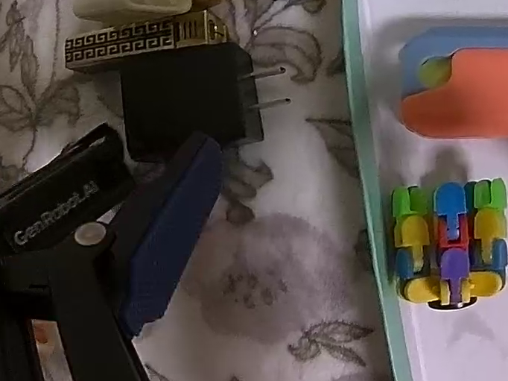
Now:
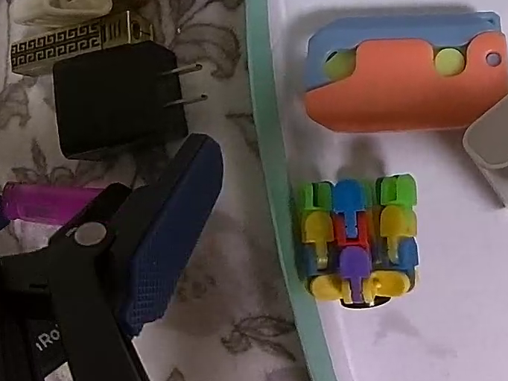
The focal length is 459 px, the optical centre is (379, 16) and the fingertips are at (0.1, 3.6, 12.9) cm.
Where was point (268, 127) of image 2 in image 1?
[363, 132]
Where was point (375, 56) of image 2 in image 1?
[470, 64]
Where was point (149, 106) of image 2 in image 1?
[231, 109]
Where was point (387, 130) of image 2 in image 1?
[477, 136]
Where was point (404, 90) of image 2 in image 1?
[497, 98]
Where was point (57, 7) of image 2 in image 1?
[134, 1]
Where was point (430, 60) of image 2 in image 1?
out of view
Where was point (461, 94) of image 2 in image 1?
out of view
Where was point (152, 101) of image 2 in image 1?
[235, 104]
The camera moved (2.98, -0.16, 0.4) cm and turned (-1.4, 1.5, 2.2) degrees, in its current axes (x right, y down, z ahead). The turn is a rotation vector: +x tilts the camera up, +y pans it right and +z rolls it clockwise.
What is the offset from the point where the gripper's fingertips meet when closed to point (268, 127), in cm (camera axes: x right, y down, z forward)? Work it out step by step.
Match in image 1: (363, 132)
Lens distortion: small
Corrected for the turn = (363, 132) rotated by (1.4, -1.5, -2.2) degrees = (355, 121)
Parallax in x = 355 − 268 = 87 px
Pixels from centre = 355 − 379 = -24 px
Depth = (focal length × move right − pixels from centre × move ahead) / parallax = (459 × 2.98 − (-24) × 0.4) / 87 = (1367.82 − (-9.6)) / 87 = 1377.42 / 87 = 15.8 cm
Right of the camera ≈ -4.0 cm
Down from the camera ≈ 4.0 cm
From the fingertips = (right, down, depth) − fingertips = (-4.0, 4.0, 15.8) − (0.1, 3.6, 12.9) = (-4.1, 0.4, 2.9) cm
Would closing now pinch that exact spot? no
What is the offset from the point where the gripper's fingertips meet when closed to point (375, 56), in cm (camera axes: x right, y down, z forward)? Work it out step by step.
Match in image 1: (470, 64)
Lens distortion: small
Corrected for the turn = (470, 64) rotated by (1.4, -1.5, -2.2) degrees = (459, 49)
Parallax in x = 459 − 375 = 84 px
Pixels from centre = 459 − 379 = 80 px
Depth = (focal length × move right − pixels from centre × move ahead) / parallax = (459 × 2.98 − 80 × 0.4) / 84 = (1367.82 − 32) / 84 = 1335.82 / 84 = 15.9 cm
Right of the camera = (x − centre x) × depth / focal length = (375 − 379) × 15.9 / 459 = -0.1 cm
Down from the camera = (y − centre y) × depth / focal length = (56 − 16) × 15.9 / 459 = 1.4 cm
From the fingertips = (right, down, depth) − fingertips = (-0.1, 1.4, 15.9) − (0.1, 3.6, 12.9) = (-0.2, -2.2, 3.0) cm
Would closing now pinch that exact spot? no
